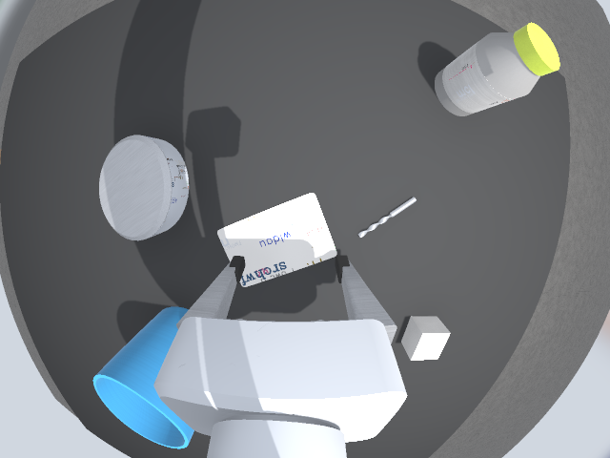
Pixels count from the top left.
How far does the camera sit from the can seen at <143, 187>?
~0.146 m.
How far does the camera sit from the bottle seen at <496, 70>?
~0.084 m.
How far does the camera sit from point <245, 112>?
~0.167 m.
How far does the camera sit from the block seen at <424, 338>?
~0.169 m.
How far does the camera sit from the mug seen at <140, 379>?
~0.110 m.
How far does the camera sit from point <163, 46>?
~0.152 m.
